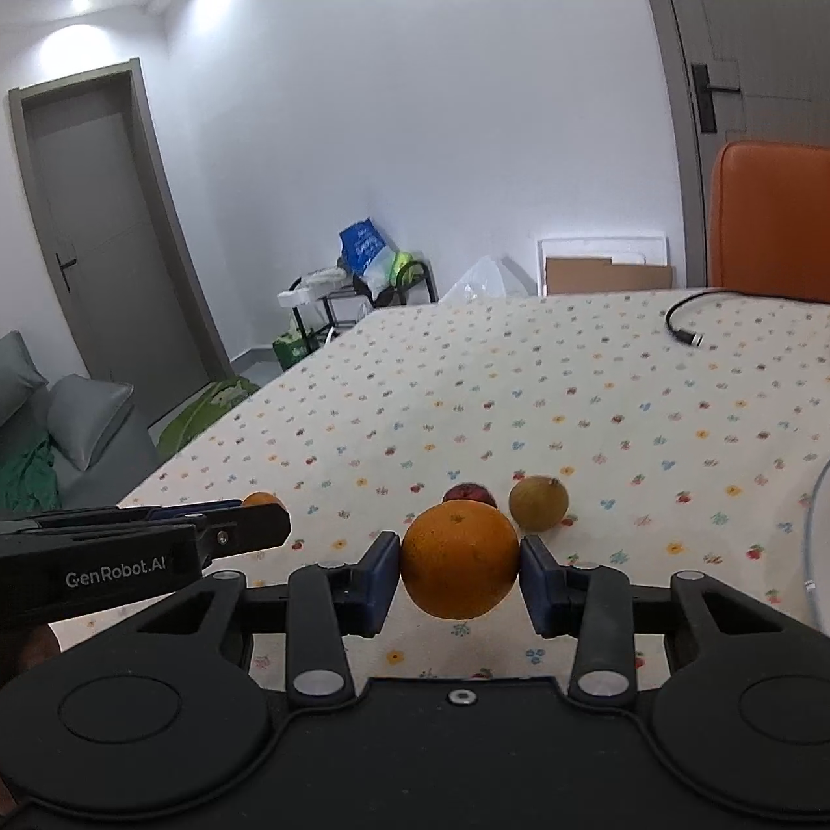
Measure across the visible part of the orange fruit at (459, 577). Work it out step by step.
Physical size ~ 3.3 cm
Endpoints: (459, 500), (459, 619)
Apparent size = 619 - 500 = 119 px
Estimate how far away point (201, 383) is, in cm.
261.3
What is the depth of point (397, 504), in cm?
26.2
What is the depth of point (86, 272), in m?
1.830
